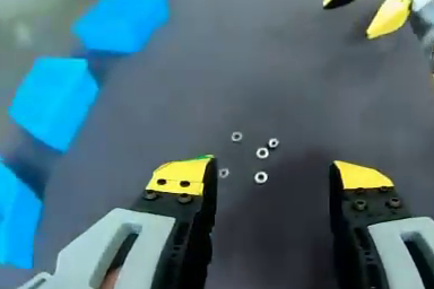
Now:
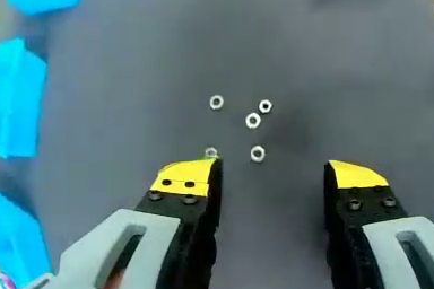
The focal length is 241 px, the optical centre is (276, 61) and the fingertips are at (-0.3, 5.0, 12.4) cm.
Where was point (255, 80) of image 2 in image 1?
[269, 123]
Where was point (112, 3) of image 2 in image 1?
[166, 57]
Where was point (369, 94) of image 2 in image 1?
[363, 143]
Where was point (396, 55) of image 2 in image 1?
[390, 116]
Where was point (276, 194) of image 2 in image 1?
[281, 215]
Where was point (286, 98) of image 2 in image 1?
[293, 139]
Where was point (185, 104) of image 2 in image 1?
[210, 135]
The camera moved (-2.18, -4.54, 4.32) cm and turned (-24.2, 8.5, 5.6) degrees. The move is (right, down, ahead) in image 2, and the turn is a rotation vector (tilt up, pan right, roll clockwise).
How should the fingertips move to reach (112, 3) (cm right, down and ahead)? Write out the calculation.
Same point in image 1: (166, 57)
Lens distortion: too large to triangulate
Depth ≈ 20.4 cm
Right of the camera ≈ -17.2 cm
Down from the camera ≈ -6.0 cm
Offset = (right, down, depth) - fingertips = (-17.2, -6.0, 20.4) - (-0.3, 5.0, 12.4) = (-16.9, -11.0, 8.0) cm
Is that point where the fingertips would close? no
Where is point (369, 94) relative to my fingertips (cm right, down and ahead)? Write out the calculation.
Same point in image 1: (363, 143)
Lens distortion: too large to triangulate
Depth ≈ 16.6 cm
Right of the camera ≈ 6.7 cm
Down from the camera ≈ 2.4 cm
Offset = (right, down, depth) - fingertips = (6.7, 2.4, 16.6) - (-0.3, 5.0, 12.4) = (7.0, -2.6, 4.2) cm
Is that point where the fingertips would close? no
